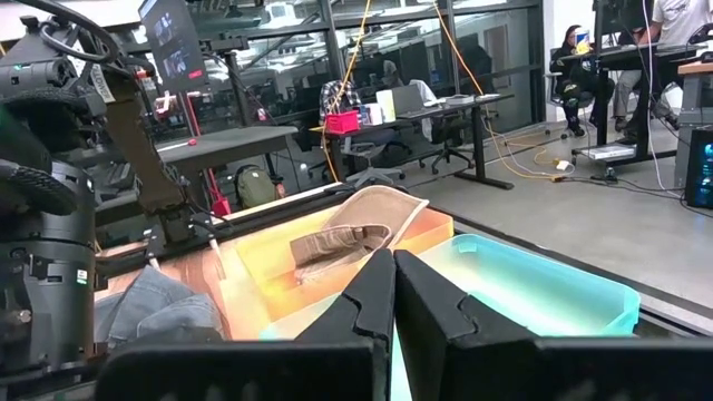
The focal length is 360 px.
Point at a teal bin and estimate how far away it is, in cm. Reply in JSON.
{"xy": [563, 301], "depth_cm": 33.5}
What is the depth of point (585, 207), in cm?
284.8
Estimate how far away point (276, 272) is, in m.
0.534
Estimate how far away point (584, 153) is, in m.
3.588
